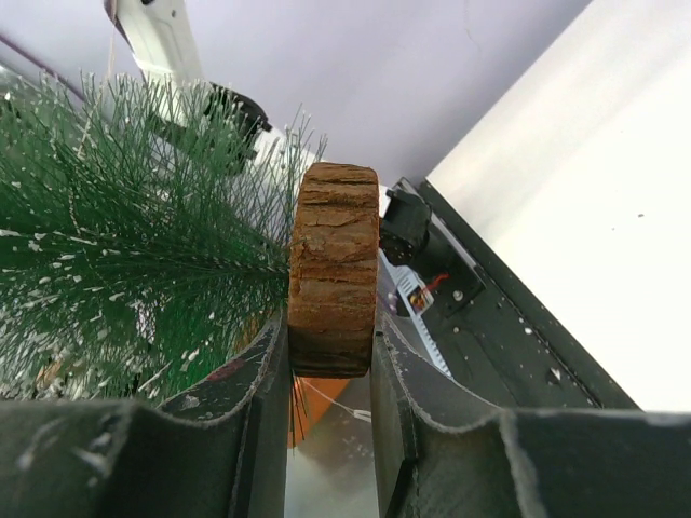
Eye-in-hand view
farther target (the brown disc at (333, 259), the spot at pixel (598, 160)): spot at pixel (598, 160)
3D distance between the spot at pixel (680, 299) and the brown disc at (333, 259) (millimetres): 411
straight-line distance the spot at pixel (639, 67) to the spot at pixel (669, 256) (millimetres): 309
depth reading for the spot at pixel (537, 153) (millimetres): 634
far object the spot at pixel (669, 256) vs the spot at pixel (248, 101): spot at pixel (248, 101)
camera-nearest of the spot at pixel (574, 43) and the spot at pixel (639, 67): spot at pixel (639, 67)
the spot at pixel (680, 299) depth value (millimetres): 386
